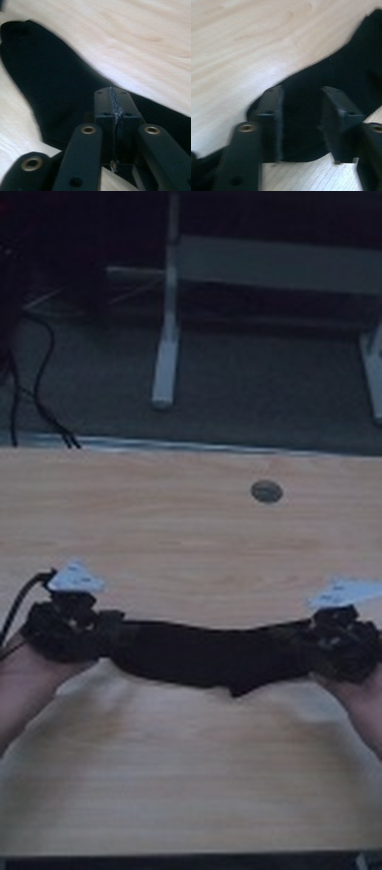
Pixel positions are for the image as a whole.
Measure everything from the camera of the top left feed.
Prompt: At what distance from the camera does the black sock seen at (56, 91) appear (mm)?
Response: That's 192 mm.

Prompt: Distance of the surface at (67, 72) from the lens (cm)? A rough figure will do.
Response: Somewhere near 20 cm.

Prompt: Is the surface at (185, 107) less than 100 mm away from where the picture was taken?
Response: No

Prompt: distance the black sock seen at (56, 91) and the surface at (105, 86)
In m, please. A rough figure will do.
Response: Looks like 0.06 m.

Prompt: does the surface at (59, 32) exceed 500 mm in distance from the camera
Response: No

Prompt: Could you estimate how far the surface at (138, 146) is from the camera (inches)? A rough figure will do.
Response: Estimated at 3 in.

